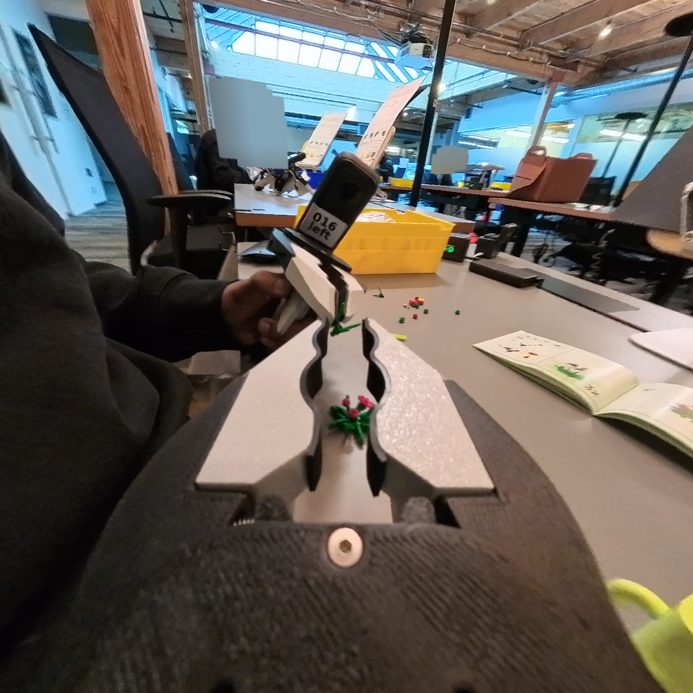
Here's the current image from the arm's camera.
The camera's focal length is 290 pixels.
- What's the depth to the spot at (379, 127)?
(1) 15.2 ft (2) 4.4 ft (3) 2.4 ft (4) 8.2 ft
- (2) 4.4 ft
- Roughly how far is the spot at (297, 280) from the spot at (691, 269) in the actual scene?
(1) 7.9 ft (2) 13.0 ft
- (2) 13.0 ft
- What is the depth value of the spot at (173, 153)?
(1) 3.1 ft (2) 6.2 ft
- (2) 6.2 ft
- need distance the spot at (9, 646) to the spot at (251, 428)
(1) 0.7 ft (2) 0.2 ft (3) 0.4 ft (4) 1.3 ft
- (3) 0.4 ft
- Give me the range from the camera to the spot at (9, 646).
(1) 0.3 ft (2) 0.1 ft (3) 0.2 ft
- (1) 0.3 ft
